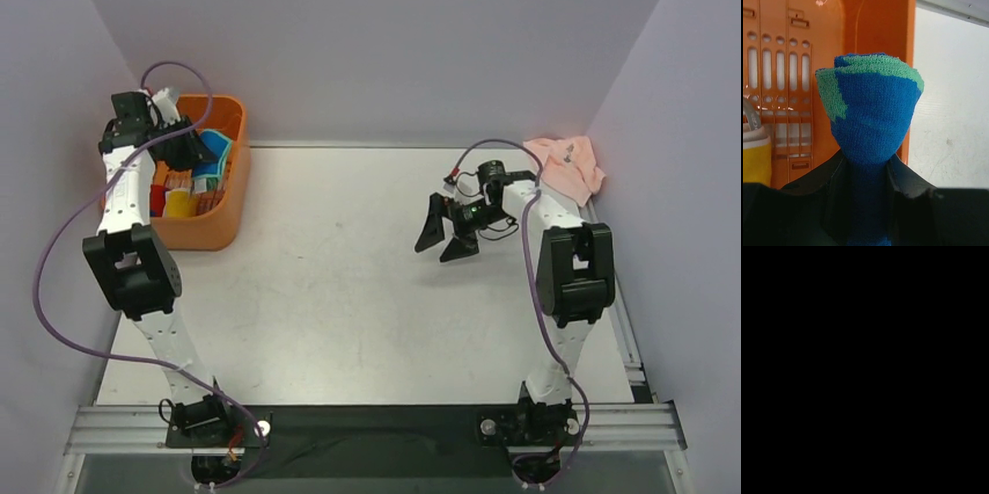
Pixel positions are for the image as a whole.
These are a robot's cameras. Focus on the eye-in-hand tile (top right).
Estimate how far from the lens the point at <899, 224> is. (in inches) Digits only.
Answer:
2.3
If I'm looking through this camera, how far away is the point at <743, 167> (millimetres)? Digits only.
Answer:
196
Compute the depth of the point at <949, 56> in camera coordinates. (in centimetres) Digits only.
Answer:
40.6
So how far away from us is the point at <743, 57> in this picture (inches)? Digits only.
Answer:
9.8
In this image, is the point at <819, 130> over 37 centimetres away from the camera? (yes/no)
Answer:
No
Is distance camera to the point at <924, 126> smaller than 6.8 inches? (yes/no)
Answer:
No
